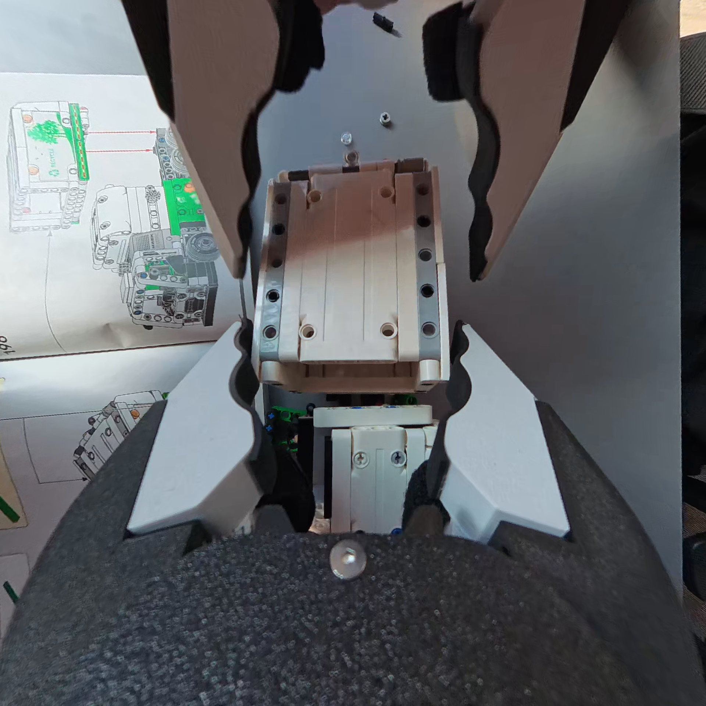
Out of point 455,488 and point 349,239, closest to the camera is point 455,488.
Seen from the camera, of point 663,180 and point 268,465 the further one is point 663,180.
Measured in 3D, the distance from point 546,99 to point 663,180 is 286 mm.
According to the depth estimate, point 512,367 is 239 mm from the camera.
